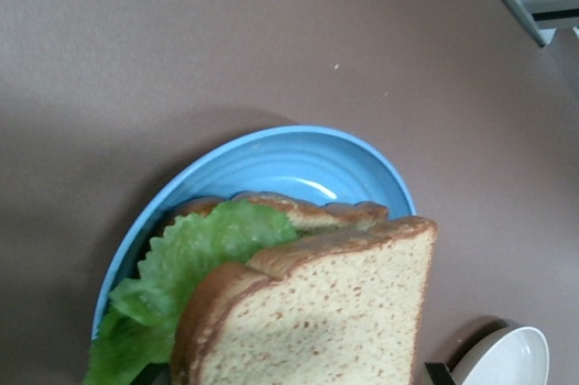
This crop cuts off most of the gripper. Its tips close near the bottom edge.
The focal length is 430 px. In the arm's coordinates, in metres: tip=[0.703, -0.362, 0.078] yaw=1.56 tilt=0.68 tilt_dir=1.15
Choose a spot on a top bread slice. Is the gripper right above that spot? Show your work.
Top bread slice: at (310, 354)
Spot straight below the gripper: (290, 364)
Error right in the picture ~ 0.010 m
Error up in the picture ~ -0.001 m
Picture right, in the arm's axes = (cos(yaw), sin(yaw)) = (cos(1.56), sin(1.56)) = (0.011, 1.000)
Picture up, in the arm's axes = (-sin(yaw), cos(yaw)) = (-1.000, 0.011)
Move = error right * picture right + error up * picture up = 0.010 * (0.011, 1.000) + (-0.001) * (-1.000, 0.011) = (0.001, 0.010) m
Goal = tip + move = (0.703, -0.362) + (0.001, 0.010) = (0.704, -0.352) m
Length of the move = sqrt(0.001**2 + 0.010**2) = 0.010 m
Lined up (within 0.02 m)? 0.010 < 0.02, so yes
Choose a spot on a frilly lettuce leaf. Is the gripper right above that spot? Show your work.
Frilly lettuce leaf: at (195, 265)
Spot straight below the gripper: (290, 364)
Error right in the picture ~ -0.018 m
Error up in the picture ~ 0.032 m
Picture right, in the arm's axes = (cos(yaw), sin(yaw)) = (cos(1.56), sin(1.56)) = (0.011, 1.000)
Picture up, in the arm's axes = (-sin(yaw), cos(yaw)) = (-1.000, 0.011)
Move = error right * picture right + error up * picture up = -0.018 * (0.011, 1.000) + 0.032 * (-1.000, 0.011) = (-0.032, -0.018) m
Goal = tip + move = (0.703, -0.362) + (-0.032, -0.018) = (0.671, -0.380) m
Length of the move = sqrt((-0.032)**2 + (-0.018)**2) = 0.037 m
Lined up (within 0.02 m)? 0.037 >= 0.02, so no
